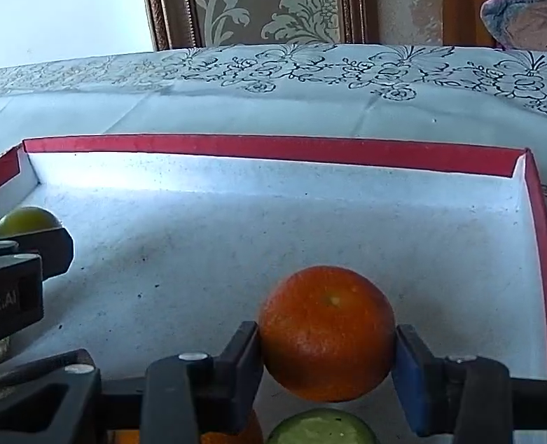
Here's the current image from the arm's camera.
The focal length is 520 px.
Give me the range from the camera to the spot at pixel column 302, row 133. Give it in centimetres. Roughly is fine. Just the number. 35
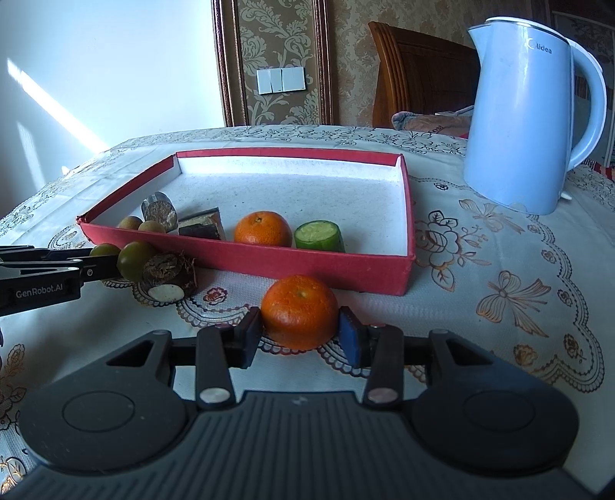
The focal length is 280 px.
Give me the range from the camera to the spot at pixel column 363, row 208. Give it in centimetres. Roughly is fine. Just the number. 27
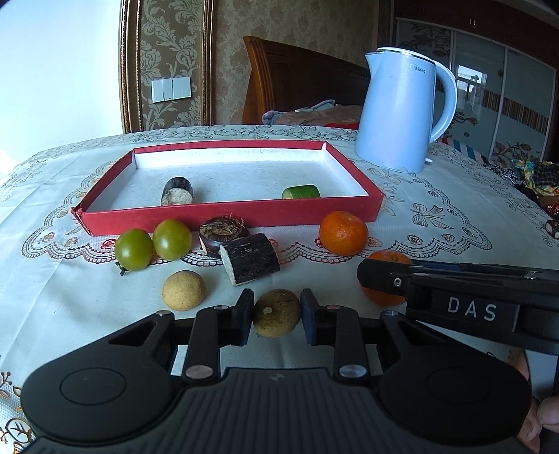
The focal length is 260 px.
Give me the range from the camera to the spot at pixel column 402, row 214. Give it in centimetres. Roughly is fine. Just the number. 30
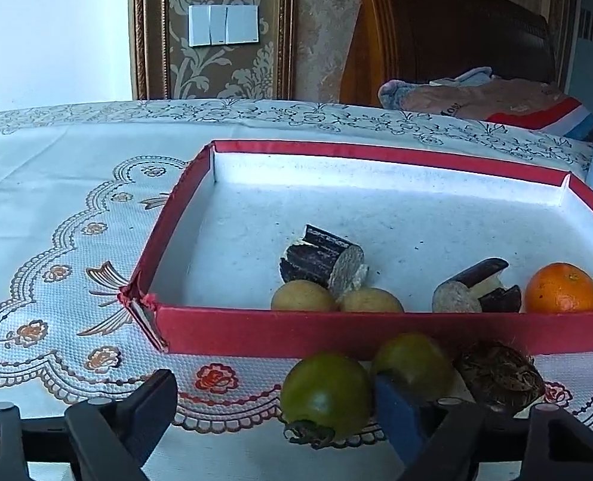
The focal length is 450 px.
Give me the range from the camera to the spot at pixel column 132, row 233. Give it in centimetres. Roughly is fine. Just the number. 28
